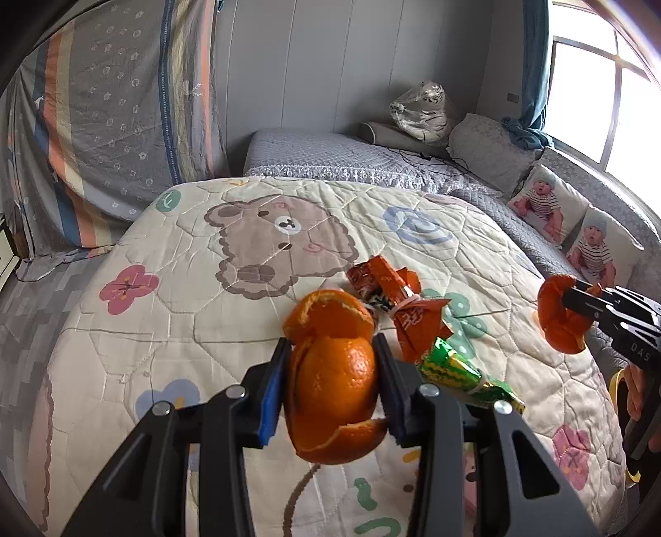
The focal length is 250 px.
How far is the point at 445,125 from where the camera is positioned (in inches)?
62.35

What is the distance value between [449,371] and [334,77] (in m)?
1.949

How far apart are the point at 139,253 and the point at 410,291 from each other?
0.340 m

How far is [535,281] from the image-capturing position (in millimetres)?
312

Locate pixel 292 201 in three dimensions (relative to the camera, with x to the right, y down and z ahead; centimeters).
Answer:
(-6.4, -13.1, 40.0)

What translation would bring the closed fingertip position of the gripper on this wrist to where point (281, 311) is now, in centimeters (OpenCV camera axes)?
(-4.7, -0.7, 10.5)

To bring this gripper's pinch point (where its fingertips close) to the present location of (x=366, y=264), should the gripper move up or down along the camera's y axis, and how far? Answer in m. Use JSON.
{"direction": "up", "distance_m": 0.051}

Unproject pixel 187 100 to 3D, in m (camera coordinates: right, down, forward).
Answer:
(-0.710, -0.895, 0.865)

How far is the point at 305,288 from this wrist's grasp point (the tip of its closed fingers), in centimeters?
13.6

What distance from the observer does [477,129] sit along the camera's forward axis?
4.767 ft

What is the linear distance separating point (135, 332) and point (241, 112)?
1.774 metres

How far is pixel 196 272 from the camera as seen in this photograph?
0.260 metres

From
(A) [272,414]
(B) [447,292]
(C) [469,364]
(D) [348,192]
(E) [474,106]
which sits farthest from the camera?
(E) [474,106]

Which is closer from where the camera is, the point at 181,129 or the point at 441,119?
the point at 181,129

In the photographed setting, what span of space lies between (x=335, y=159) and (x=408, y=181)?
34.5 centimetres

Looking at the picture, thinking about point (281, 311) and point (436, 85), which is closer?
point (281, 311)

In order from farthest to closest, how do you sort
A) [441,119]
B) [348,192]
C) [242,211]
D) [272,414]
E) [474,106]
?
[474,106] > [441,119] > [348,192] > [242,211] > [272,414]

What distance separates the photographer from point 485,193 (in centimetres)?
115.9

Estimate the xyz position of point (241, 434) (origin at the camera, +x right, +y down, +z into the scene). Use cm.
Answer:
(-2.6, 4.5, 6.1)

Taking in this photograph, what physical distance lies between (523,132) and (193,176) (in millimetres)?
2082

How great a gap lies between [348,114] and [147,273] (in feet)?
6.183

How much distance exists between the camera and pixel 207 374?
0.584 ft

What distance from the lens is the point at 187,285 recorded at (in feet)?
0.797

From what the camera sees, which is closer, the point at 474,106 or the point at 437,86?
the point at 437,86

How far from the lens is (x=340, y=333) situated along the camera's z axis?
0.101 metres

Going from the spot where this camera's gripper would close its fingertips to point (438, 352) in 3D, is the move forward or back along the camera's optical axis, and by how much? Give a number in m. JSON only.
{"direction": "forward", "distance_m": 0.060}

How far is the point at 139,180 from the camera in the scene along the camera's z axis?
102.7 cm
